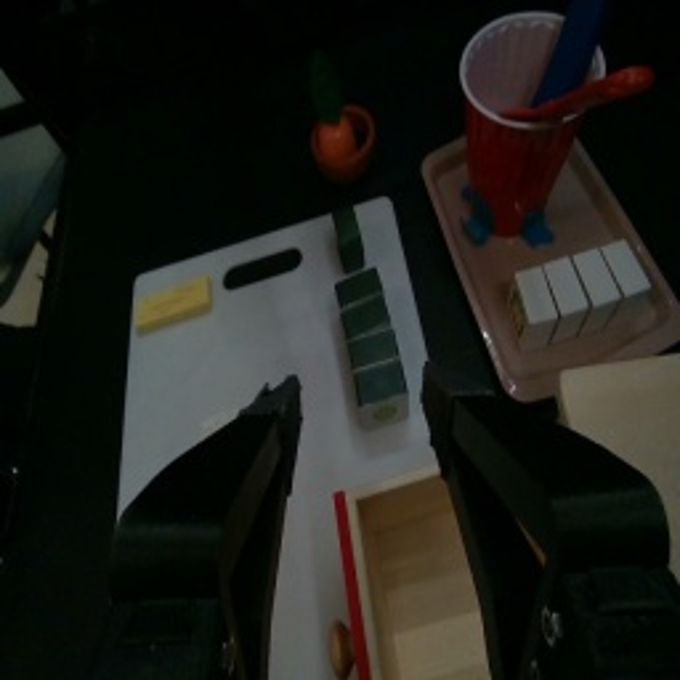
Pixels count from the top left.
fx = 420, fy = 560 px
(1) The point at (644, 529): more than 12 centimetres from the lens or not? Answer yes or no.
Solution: no
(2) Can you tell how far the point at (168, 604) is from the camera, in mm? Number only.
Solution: 70
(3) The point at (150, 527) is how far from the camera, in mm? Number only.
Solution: 72
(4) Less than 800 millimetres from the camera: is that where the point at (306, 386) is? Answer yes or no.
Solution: yes
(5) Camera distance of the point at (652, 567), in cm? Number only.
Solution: 7.1
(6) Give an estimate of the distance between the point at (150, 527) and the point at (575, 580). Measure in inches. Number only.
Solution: 2.9
